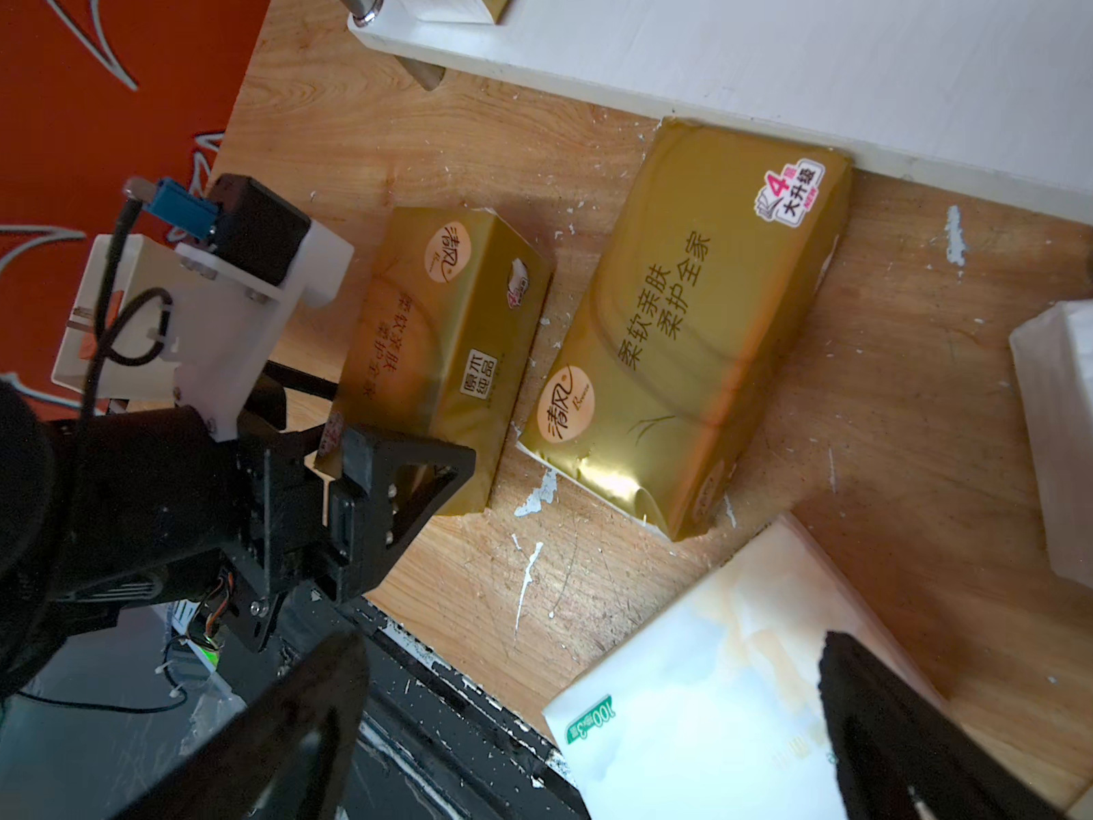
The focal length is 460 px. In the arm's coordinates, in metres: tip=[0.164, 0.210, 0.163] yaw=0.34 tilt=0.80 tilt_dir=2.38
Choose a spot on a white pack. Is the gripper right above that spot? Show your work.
White pack: pixel (701, 674)
Where the gripper would land: (704, 593)
Error right in the picture ≈ -0.002 m
Error up in the picture ≈ -0.027 m
Picture right, in the arm's axes = (cos(yaw), sin(yaw)) = (cos(0.34), sin(0.34)) = (0.943, 0.333)
Picture up, in the arm's axes = (-sin(yaw), cos(yaw)) = (-0.333, 0.943)
Move = error right · picture right + error up · picture up = -0.002 · (0.943, 0.333) + (-0.027) · (-0.333, 0.943) = (0.007, -0.026) m
New position = tip + move = (0.164, 0.210) + (0.007, -0.026) = (0.171, 0.184) m
Distance to move = √(0.007² + (-0.026)²) = 0.027 m
Lined up (within 0.02 m)? 0.027 ≥ 0.02, so no
